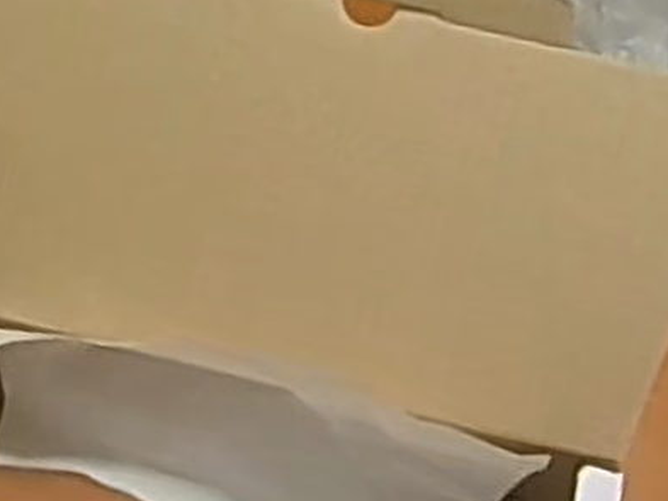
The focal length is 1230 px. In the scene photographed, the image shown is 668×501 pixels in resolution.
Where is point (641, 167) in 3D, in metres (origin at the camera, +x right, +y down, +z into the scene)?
(0.105, -0.028, 0.470)

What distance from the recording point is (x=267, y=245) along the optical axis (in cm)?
46.8

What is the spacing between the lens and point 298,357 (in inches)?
18.81

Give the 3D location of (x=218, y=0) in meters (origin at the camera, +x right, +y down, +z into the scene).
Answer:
(-0.042, -0.087, 0.440)

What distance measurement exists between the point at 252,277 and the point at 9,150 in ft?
0.34

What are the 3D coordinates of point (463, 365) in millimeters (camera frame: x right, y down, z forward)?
(47, 45, 484)

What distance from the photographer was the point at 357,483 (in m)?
0.54

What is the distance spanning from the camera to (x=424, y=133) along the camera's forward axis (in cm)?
46.4

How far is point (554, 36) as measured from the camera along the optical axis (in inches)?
17.88

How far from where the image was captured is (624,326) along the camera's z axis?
485mm

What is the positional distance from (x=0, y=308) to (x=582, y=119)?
0.22 meters

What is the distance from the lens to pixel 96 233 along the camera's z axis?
0.46 m

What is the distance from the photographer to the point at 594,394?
0.49 meters

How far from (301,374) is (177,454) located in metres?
0.10

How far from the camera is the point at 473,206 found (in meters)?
0.47
